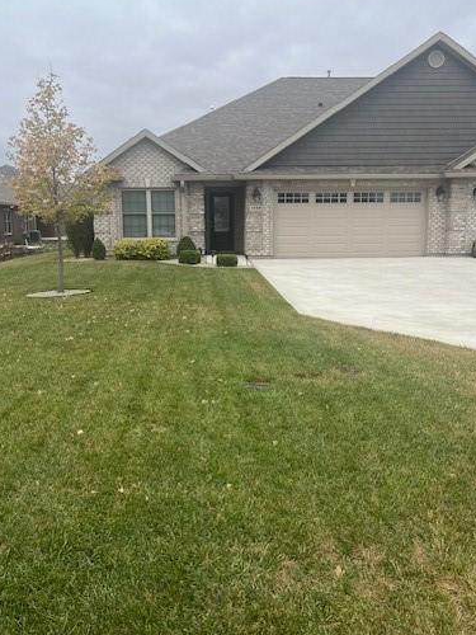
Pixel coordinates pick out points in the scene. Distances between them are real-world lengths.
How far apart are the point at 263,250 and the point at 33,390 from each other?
15986mm

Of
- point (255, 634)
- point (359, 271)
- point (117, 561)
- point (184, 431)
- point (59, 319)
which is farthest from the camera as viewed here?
point (359, 271)

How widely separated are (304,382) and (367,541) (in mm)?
2804

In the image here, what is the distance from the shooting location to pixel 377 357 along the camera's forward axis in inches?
270

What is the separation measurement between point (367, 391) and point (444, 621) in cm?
309

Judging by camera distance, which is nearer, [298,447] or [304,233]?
[298,447]

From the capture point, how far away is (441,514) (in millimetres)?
3325

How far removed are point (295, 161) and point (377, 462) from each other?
1840 centimetres

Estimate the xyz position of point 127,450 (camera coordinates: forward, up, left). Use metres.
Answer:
(4.17, -0.92, 0.77)

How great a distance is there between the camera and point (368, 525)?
127 inches

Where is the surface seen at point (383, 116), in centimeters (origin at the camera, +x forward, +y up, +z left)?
(2141, 711, -516)

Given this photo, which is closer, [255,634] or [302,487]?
[255,634]

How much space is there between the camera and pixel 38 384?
229 inches

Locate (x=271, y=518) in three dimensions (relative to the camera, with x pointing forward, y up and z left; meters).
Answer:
(3.28, -1.11, -0.18)

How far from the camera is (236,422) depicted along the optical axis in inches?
186

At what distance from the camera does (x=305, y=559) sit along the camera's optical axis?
2.93 meters

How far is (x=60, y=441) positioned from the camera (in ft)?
14.3

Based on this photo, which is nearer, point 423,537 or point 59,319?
point 423,537

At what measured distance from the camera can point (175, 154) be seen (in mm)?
20522

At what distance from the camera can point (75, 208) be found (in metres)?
12.4

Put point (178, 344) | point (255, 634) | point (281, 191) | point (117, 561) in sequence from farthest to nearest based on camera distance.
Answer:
1. point (281, 191)
2. point (178, 344)
3. point (117, 561)
4. point (255, 634)

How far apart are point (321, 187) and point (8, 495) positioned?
18.8 meters

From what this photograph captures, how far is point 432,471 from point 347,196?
1822 centimetres
